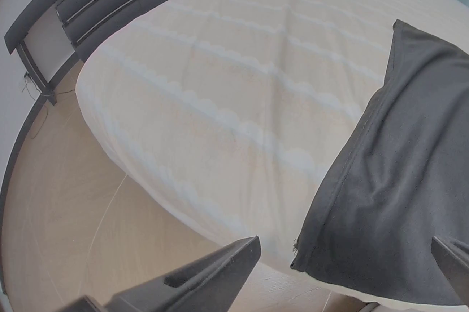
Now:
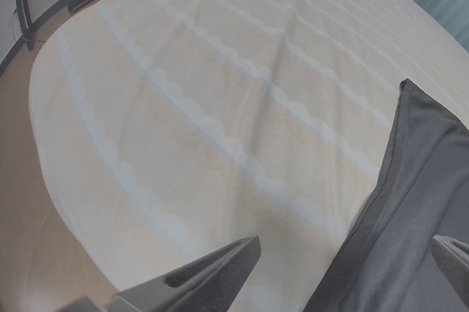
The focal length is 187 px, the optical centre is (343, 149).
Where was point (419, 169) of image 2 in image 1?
[420, 74]
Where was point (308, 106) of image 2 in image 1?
[317, 43]
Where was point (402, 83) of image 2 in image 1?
[394, 24]
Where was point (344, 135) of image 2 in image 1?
[349, 57]
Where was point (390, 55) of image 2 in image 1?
[380, 9]
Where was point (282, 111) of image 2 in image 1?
[299, 48]
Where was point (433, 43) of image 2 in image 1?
[424, 0]
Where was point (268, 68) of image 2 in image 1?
[282, 28]
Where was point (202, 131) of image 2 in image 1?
[243, 64]
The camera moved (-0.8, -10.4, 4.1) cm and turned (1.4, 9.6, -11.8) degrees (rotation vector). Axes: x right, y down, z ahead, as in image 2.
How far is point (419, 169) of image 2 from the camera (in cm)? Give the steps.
In image 1: (420, 74)
Lens distortion: too large to triangulate
Depth ≈ 21.9 cm
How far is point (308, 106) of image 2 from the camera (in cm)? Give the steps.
In image 1: (317, 43)
Lens distortion: too large to triangulate
Depth ≈ 19.4 cm
